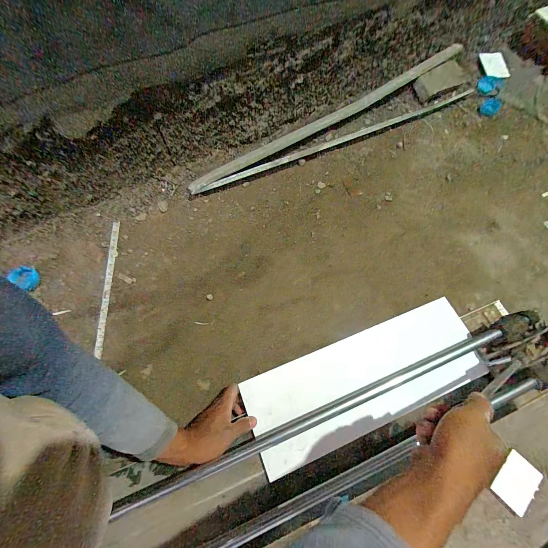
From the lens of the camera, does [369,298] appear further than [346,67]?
No

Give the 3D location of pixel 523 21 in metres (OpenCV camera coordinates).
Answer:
(0.963, -0.977, 1.019)

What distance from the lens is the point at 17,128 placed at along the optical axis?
1.568ft

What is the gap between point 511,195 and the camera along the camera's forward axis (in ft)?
2.721

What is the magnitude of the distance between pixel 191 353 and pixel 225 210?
39.7 centimetres

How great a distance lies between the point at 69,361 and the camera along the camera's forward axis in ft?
1.109

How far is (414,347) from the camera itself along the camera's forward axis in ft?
1.833

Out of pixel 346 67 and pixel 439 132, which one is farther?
pixel 439 132

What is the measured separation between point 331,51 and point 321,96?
0.395 feet

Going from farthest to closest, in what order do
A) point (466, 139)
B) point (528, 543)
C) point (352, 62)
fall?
point (466, 139)
point (352, 62)
point (528, 543)

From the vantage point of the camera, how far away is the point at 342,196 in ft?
2.628

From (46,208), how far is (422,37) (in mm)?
1220

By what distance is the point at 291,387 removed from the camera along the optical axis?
523 mm

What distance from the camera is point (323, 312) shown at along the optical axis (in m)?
0.638

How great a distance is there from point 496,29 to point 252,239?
127.6cm

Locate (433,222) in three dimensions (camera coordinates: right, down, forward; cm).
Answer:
(47.2, -15.3, 78.1)

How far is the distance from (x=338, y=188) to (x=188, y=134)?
452 mm

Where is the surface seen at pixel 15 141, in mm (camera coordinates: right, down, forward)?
(-483, -249, 494)

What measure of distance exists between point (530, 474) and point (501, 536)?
0.126 meters

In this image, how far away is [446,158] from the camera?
89.3 cm

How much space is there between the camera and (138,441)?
0.392 m

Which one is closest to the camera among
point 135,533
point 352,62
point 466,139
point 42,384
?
point 42,384

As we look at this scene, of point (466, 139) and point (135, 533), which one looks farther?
point (466, 139)
